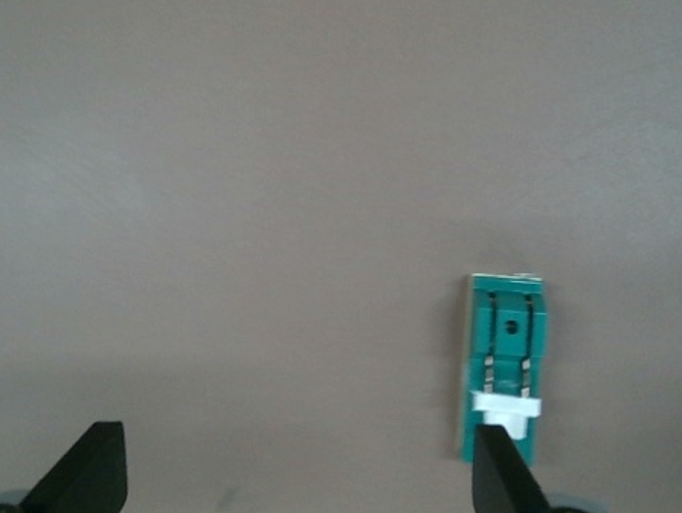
Camera-to-pixel <78, 263> range? Round it. Say it as you would aloud.
forty-four centimetres

Pixel <225, 217> farther than pixel <49, 501> by? Round it. Say it as you would aloud.
thirty-one centimetres

Give me the depth of pixel <203, 261>. Round it. Say it as you would aloud.
forty-three centimetres

Can you measure pixel <456, 461> to pixel <186, 353>? Round it. Say it as you would aloud.
twenty centimetres

How far away from the viewer does pixel <456, 461> sit? Round it. Say it as you would aloud.
forty-one centimetres

How far do you reckon pixel <203, 261> is from pixel <78, 263>? Round it. Say it as you would aloud.
ten centimetres

pixel <403, 405> further than 100 centimetres from cam
True or false?
false

depth from camera for pixel <186, 353>
Round it. Say it as you would aloud.
forty-three centimetres

